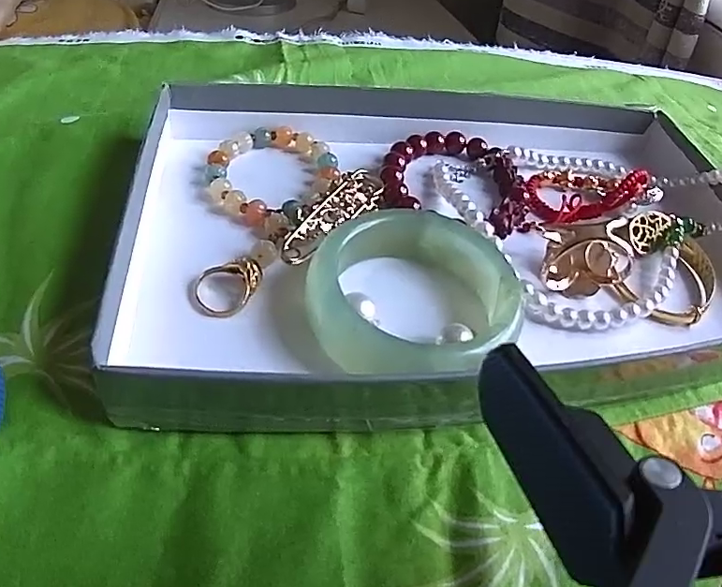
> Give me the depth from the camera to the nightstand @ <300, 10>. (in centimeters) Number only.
82.6
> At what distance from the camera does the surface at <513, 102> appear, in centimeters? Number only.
29.3
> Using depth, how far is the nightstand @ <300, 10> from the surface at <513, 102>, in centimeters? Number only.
65.6
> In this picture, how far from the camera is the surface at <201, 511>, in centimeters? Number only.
14.8
